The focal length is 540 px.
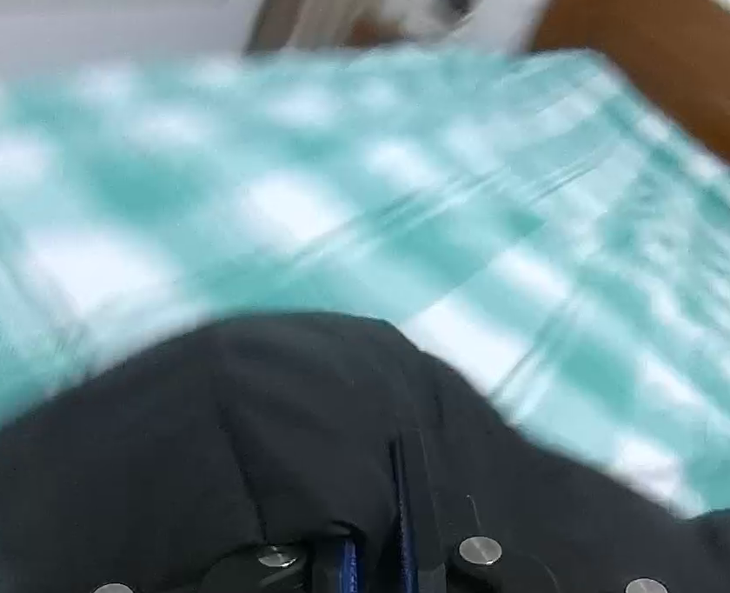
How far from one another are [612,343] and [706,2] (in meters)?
1.556

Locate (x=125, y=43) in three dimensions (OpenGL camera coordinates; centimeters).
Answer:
(-75.7, 80.1, -144.1)

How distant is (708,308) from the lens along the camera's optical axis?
2.159 ft

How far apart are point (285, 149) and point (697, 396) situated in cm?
45.9

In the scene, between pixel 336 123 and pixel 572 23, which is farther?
pixel 572 23

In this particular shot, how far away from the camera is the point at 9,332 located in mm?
224

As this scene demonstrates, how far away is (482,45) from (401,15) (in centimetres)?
35.5

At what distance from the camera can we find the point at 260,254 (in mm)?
346

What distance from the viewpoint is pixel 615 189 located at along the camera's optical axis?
2.797 feet

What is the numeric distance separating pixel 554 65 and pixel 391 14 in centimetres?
96.6

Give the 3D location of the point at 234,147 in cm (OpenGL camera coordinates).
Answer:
(-11.2, 12.8, -43.9)

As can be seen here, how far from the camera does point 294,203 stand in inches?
16.00

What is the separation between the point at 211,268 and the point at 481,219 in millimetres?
295

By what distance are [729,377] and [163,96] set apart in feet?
2.285

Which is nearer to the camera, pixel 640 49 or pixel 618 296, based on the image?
pixel 618 296

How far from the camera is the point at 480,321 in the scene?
1.262 ft

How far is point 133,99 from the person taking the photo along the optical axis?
452mm

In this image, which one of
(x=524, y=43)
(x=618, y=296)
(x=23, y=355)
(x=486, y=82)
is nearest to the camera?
(x=23, y=355)

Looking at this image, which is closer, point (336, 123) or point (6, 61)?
point (336, 123)

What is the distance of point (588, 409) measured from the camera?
13.98 inches

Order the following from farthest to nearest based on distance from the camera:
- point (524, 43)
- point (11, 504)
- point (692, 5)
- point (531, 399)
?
point (524, 43) → point (692, 5) → point (531, 399) → point (11, 504)

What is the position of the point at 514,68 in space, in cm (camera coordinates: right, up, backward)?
(37.4, 57.7, -123.0)

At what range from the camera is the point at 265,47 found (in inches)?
73.33
